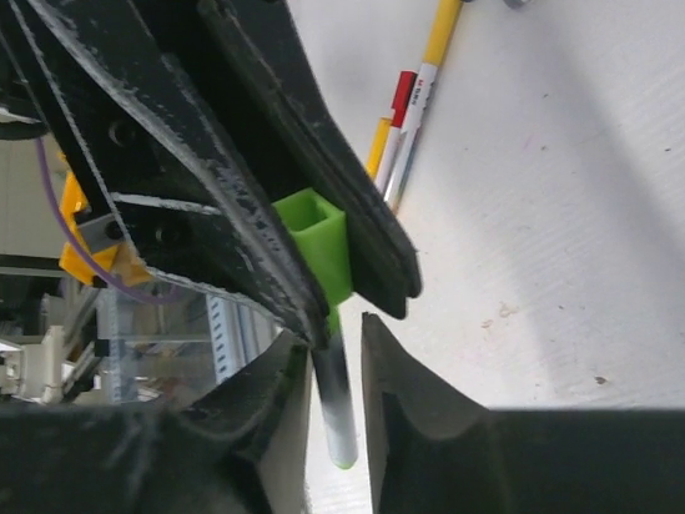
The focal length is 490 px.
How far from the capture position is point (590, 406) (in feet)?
0.676

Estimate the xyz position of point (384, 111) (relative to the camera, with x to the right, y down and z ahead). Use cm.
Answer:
(2.8, -9.7, 32.6)

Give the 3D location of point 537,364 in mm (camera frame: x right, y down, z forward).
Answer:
(91, 51, 226)

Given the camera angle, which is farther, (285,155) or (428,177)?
(428,177)

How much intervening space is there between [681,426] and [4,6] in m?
0.161

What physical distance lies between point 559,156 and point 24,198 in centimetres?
293.2

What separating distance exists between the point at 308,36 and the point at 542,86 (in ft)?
0.771

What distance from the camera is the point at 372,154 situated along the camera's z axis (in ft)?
1.034

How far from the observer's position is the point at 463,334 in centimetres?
26.0

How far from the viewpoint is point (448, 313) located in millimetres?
269

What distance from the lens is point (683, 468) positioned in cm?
3.2

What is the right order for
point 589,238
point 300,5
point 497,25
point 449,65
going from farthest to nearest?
point 300,5
point 449,65
point 497,25
point 589,238

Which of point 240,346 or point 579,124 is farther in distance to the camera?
point 240,346

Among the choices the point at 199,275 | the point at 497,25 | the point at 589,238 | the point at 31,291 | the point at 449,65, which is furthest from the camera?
the point at 31,291

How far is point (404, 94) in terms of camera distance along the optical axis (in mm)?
295

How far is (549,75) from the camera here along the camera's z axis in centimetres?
23.6

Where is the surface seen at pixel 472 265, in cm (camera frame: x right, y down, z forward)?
(6.9, 0.4, 26.0)

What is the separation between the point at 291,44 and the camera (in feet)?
0.366

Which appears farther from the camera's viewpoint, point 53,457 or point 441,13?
point 441,13

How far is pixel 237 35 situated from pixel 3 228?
2.879 metres

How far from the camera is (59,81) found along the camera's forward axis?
0.381 feet
